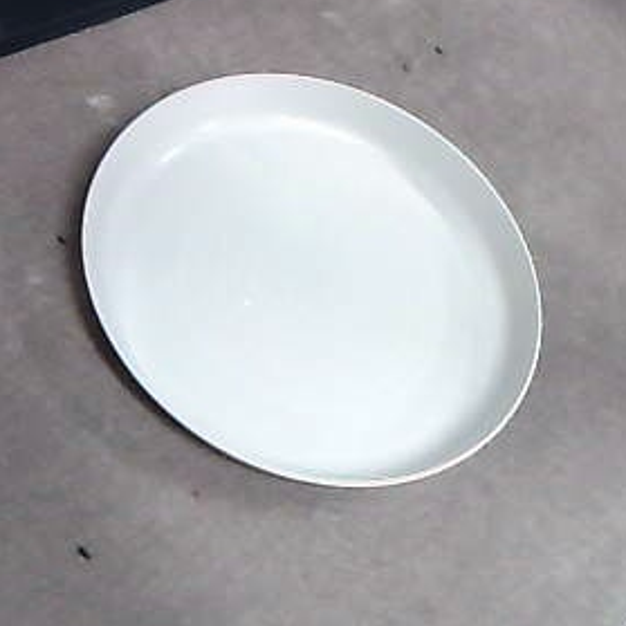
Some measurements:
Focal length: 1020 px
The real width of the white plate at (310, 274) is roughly 188 mm.
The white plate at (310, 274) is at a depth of 416 mm.
